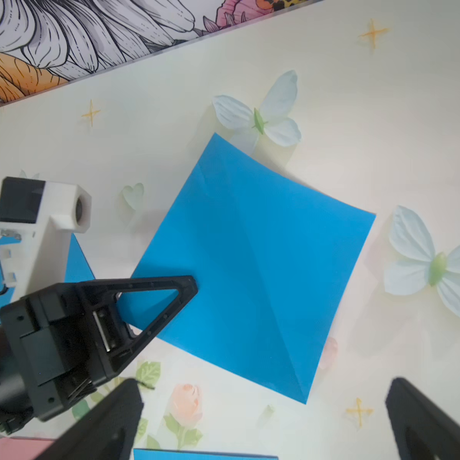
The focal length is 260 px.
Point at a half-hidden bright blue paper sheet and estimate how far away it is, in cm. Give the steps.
Position in the image: (266, 242)
Endpoints: (207, 361), (297, 183)
Span in the image = sqrt((297 - 207)^2 + (361 - 183)^2) = 199 px
True span: about 19.1 cm
Distance from the camera = focal length * true span / span in the image = 260 * 19.1 / 199 = 25.0 cm
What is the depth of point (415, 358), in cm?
26.2
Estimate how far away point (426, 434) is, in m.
0.072
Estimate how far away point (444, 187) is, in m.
0.263
